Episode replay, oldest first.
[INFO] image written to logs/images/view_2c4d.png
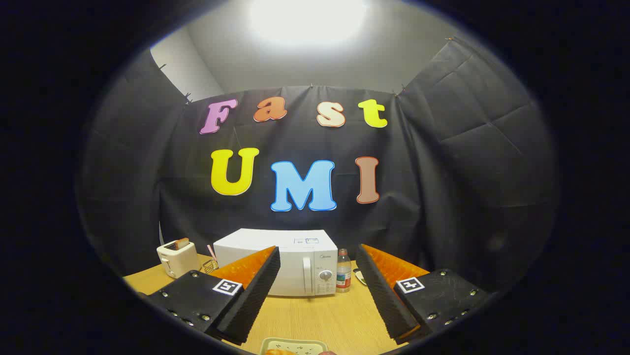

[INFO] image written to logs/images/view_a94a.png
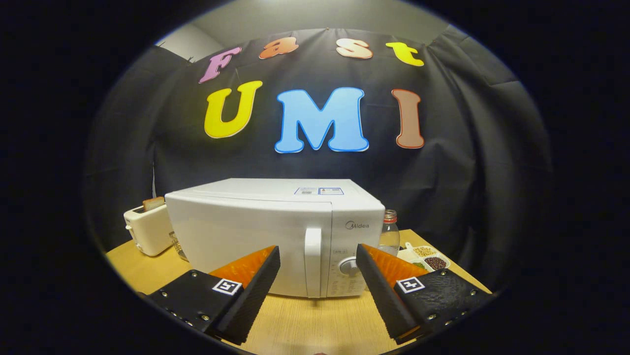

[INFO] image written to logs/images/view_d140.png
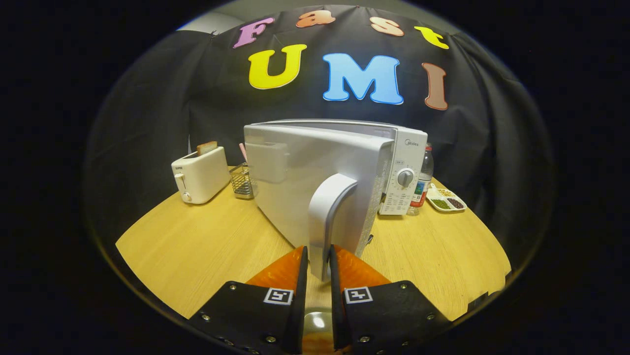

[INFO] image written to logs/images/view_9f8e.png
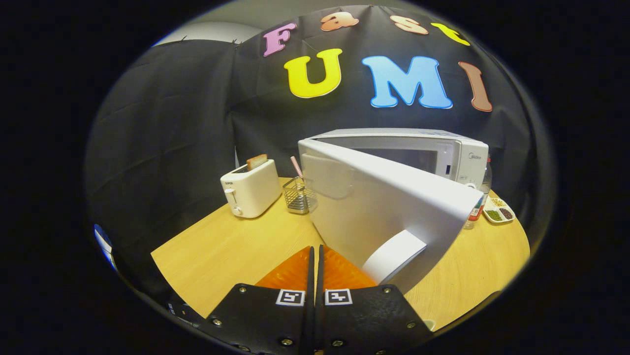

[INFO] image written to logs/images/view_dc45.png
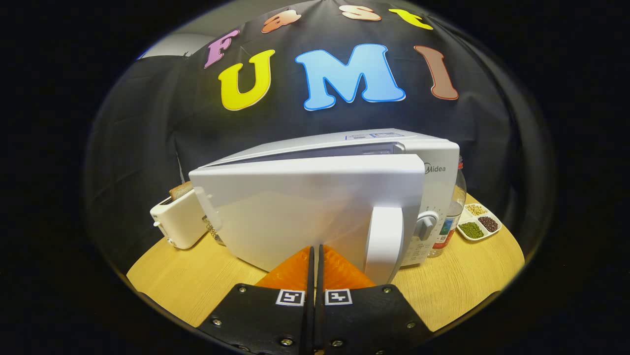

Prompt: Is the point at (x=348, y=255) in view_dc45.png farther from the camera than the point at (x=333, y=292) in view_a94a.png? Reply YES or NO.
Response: NO

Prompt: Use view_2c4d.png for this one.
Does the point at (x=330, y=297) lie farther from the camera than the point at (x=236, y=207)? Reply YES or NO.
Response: NO

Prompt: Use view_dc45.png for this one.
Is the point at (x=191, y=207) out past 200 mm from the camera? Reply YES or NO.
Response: YES

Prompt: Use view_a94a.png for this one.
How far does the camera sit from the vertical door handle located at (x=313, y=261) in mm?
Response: 187

